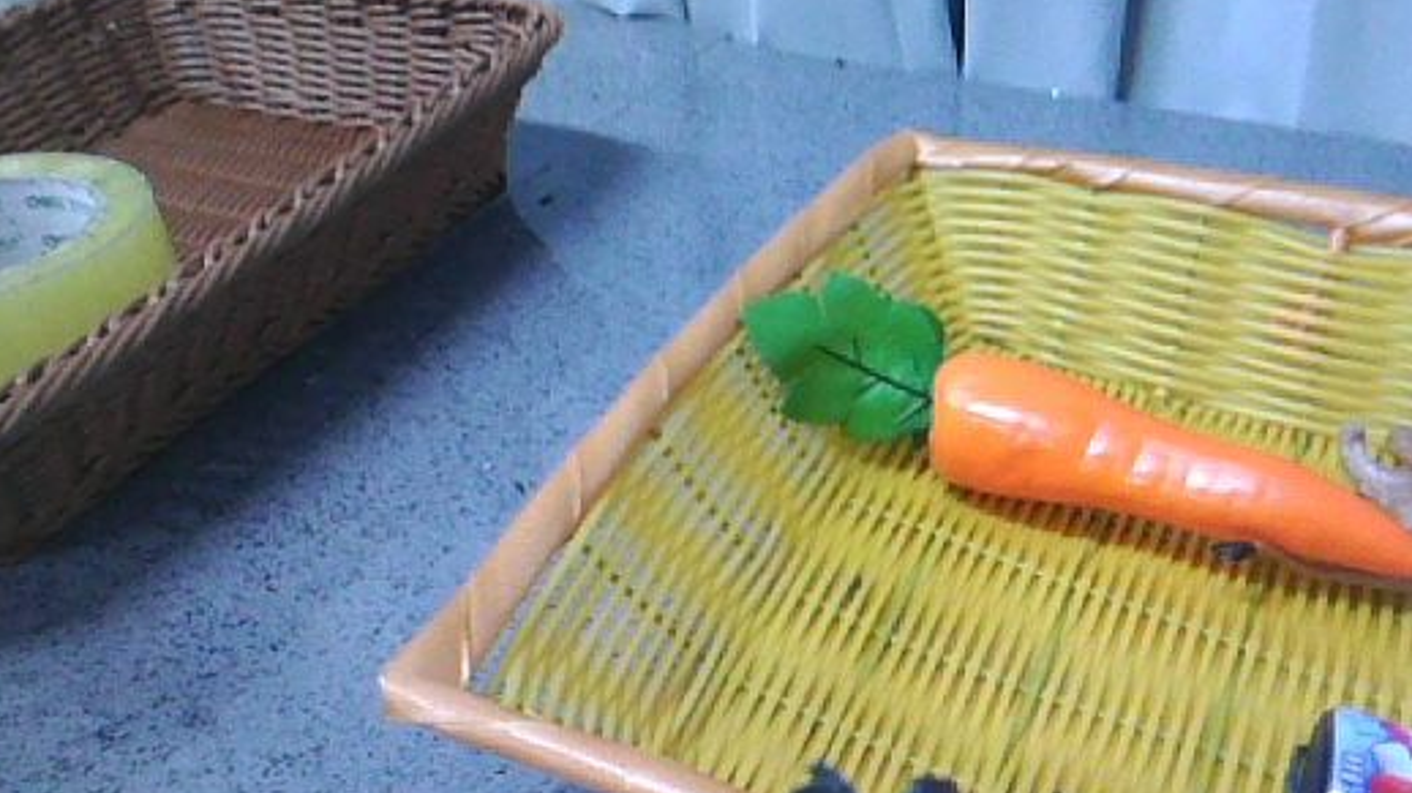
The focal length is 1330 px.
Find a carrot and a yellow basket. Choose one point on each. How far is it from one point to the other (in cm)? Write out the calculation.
Carrot: at (1026, 431), depth ~ 37.4 cm
Yellow basket: at (734, 598), depth ~ 35.3 cm
Offset across the image ~ 9.2 cm
Depth offset = 37.4 - 35.3 = 2.1 cm
Total distance = sqrt(offset across the image**2 + depth offset**2) = sqrt(9.2**2 + 2.1**2) = 9.4 cm
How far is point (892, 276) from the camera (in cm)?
43.8
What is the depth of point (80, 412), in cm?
37.5
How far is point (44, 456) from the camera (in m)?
0.372
